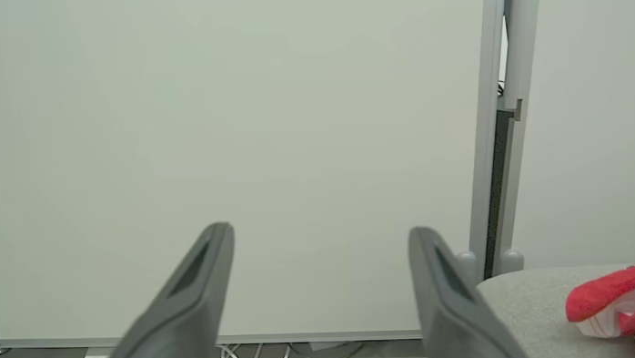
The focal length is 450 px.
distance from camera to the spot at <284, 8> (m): 0.683
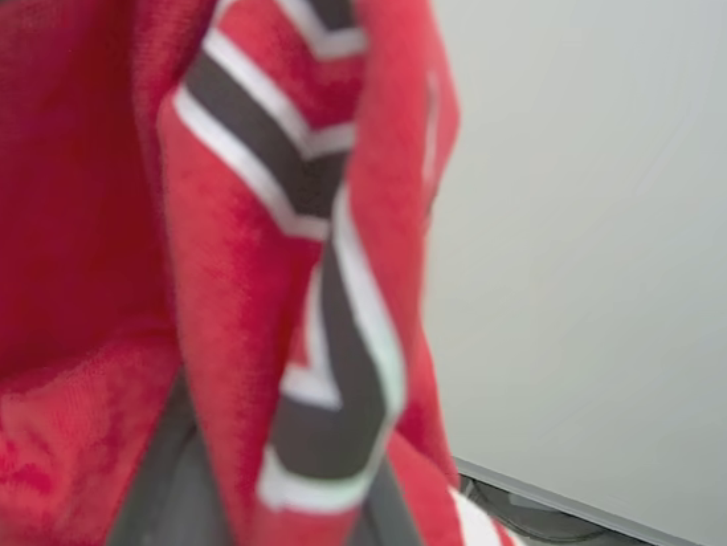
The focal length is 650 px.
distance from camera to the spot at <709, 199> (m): 0.600
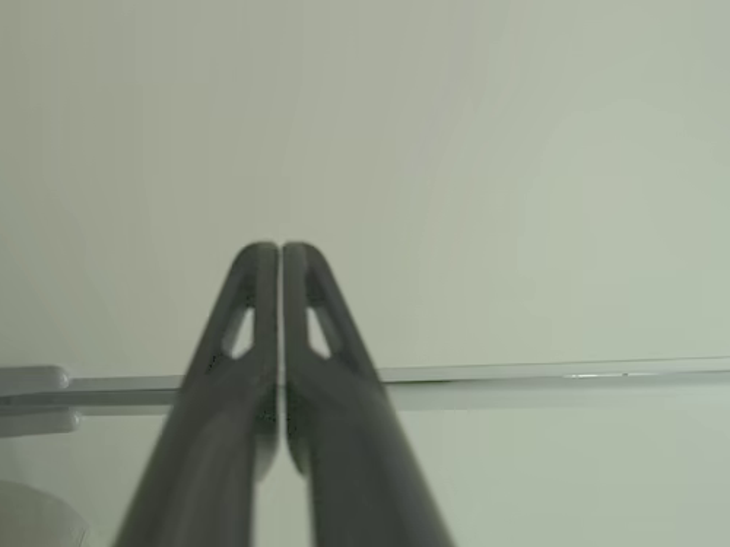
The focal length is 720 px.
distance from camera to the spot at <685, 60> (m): 0.717
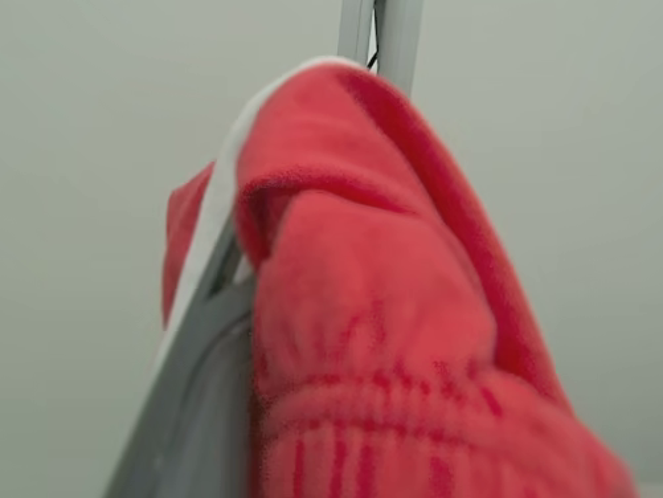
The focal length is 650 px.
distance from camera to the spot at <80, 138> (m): 0.598
